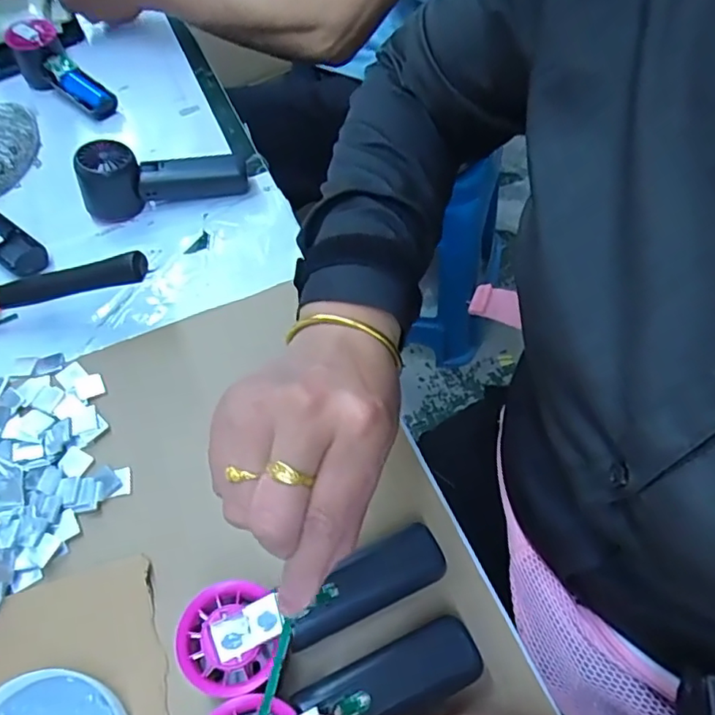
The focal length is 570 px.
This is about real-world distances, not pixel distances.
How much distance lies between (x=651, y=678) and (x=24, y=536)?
39.6 centimetres

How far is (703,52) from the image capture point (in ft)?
0.657

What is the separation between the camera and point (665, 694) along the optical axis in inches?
12.43

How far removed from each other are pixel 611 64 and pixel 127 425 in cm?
37.1

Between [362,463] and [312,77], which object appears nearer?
[362,463]

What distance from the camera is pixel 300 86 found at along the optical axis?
32.72 inches

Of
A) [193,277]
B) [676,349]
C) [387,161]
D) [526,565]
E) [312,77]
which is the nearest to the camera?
[676,349]

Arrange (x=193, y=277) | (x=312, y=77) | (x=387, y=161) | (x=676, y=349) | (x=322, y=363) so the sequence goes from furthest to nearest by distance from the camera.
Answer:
(x=312, y=77)
(x=193, y=277)
(x=387, y=161)
(x=322, y=363)
(x=676, y=349)

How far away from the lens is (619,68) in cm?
22.5

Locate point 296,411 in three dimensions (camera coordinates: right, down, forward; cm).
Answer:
(-2.5, 2.2, 23.0)

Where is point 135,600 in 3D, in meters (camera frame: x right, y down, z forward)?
(-0.142, 0.155, 0.344)

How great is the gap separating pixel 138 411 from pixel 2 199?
12.21 inches

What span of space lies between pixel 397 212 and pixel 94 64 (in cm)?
59.4

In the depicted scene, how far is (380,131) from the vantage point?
35.5cm

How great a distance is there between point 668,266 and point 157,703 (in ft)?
1.123

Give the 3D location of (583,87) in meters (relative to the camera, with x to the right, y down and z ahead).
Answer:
(0.089, -0.106, 0.236)

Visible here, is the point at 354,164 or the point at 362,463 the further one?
the point at 354,164

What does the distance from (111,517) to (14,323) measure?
0.714ft

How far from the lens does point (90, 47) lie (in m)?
0.769

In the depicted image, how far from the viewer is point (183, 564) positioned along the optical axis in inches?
14.65

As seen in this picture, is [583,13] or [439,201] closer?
[583,13]

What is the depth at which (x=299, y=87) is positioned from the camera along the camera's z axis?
831 millimetres

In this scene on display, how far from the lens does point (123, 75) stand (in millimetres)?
702
